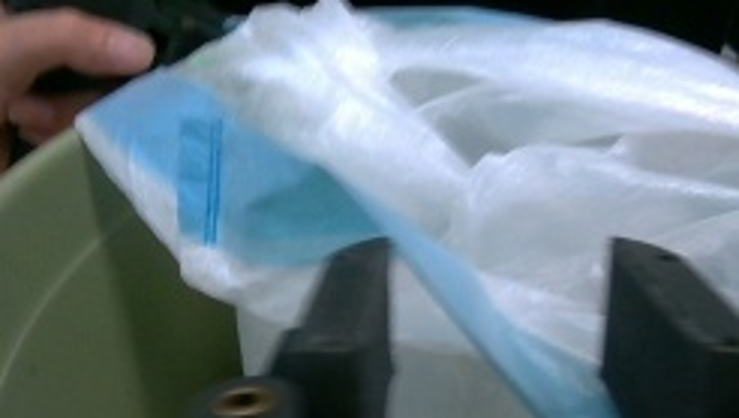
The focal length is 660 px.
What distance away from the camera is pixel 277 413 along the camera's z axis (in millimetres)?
63

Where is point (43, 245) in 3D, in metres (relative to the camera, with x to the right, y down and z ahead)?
(-0.090, 0.011, 0.193)

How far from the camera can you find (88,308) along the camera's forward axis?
20.2 centimetres

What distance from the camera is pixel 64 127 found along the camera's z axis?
288 mm

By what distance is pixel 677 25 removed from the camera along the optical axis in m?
1.438

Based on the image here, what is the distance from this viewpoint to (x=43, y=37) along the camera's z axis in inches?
10.32

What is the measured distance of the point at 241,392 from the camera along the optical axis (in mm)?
66

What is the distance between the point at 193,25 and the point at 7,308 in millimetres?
142

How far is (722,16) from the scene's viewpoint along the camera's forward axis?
1350 mm

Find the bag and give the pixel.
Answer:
(590,178)

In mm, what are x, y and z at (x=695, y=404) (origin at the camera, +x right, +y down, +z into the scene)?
(37, 22, 69)

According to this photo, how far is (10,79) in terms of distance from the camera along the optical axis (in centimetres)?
27.3

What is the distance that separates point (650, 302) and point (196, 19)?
0.810ft
